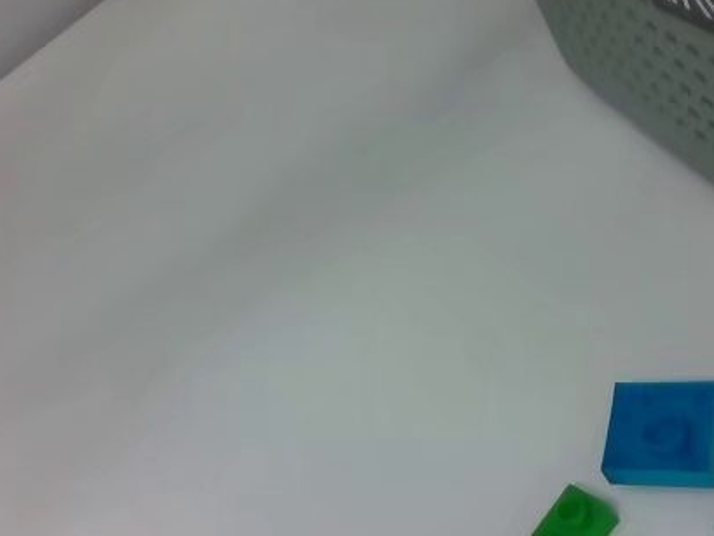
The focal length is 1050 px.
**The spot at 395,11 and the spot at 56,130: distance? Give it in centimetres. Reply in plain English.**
Close to 23 cm.

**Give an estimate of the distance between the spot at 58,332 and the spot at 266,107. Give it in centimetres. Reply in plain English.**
About 15 cm, straight-line.

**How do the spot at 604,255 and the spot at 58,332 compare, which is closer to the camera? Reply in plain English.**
The spot at 604,255 is nearer the lens.

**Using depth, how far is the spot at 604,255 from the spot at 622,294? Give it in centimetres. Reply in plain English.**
Just about 2 cm.

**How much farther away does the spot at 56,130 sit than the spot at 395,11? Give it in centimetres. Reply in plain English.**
By about 10 cm.

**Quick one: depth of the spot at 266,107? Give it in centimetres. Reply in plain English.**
55 cm, roughly.

